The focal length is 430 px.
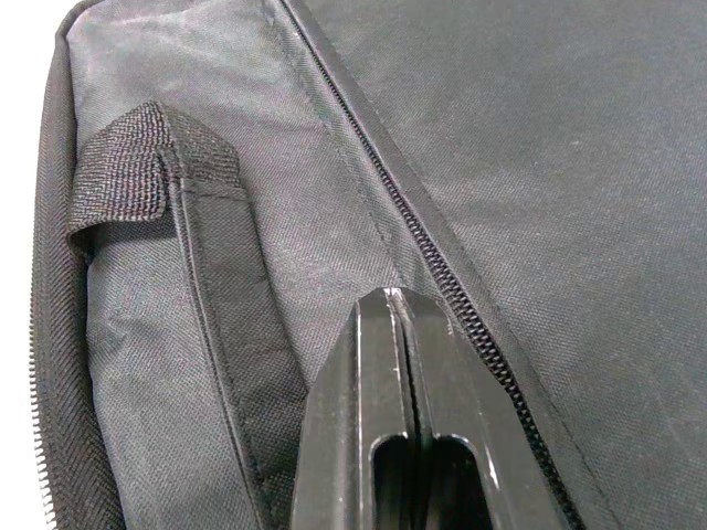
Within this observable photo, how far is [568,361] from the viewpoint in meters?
0.090

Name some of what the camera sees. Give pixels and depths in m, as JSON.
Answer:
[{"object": "black strap handle", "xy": [145, 166], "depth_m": 0.114}]

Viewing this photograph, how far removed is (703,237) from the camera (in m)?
0.103

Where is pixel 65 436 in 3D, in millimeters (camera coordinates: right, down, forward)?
(-58, 35, 88)

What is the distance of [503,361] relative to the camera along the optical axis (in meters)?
0.088

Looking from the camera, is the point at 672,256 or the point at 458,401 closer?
the point at 458,401

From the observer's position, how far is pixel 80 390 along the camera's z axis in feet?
0.313

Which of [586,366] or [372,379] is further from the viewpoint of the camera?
[586,366]

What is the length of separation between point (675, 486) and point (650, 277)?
0.044 metres

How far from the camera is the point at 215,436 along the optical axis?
0.083 meters

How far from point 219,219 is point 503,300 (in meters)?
0.072

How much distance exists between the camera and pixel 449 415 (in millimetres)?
60

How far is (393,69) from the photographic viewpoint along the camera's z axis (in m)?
0.145

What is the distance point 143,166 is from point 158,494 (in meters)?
0.079

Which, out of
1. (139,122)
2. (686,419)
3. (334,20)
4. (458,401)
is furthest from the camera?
(334,20)

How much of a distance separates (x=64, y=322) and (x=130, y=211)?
31 mm

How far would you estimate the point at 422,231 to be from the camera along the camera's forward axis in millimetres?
107

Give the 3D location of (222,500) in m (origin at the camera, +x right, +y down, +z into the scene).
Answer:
(-0.024, 0.044, 0.079)
